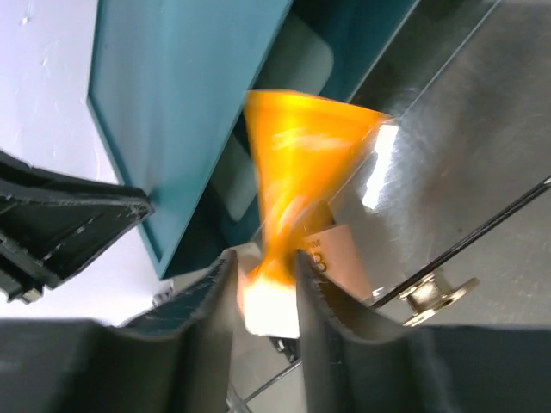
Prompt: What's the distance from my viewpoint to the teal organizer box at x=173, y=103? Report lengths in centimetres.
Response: 22.6 centimetres.

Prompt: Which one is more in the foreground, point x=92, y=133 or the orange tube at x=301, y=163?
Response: Closer: the orange tube at x=301, y=163

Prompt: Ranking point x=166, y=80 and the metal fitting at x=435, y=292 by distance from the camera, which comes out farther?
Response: Point x=166, y=80 is the more distant one.

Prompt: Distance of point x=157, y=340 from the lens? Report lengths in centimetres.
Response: Point x=157, y=340 sits about 4.2 centimetres away.

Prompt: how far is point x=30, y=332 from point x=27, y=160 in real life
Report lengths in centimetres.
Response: That's roughly 58.1 centimetres.

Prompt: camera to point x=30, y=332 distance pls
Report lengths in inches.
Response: Point x=30, y=332 sits about 1.3 inches away.

